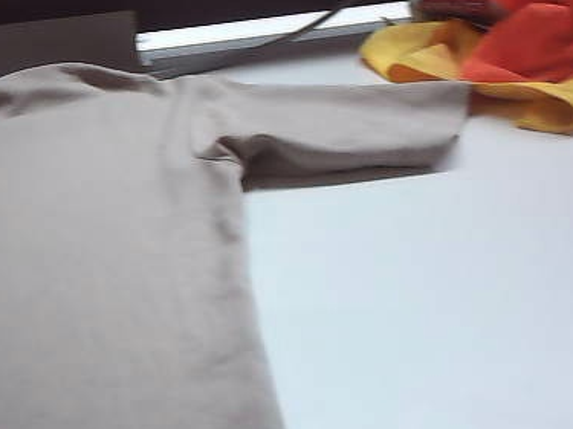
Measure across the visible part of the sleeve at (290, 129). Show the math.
Real size ~ 20.6 cm
Endpoints: (195, 128), (458, 133)
Size in the image = sqrt((458 - 195)**2 + (133 - 128)**2) = 263 px
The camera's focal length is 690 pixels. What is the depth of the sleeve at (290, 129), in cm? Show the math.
Depth = focal length * real size / size in the image = 690 * 20.6 / 263 = 54.0 cm
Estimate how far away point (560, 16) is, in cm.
55.4
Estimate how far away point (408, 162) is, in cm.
48.5
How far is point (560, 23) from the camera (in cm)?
55.7
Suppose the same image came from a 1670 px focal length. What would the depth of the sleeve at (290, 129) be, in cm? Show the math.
Depth = focal length * real size / size in the image = 1670 * 20.6 / 263 = 130.8 cm
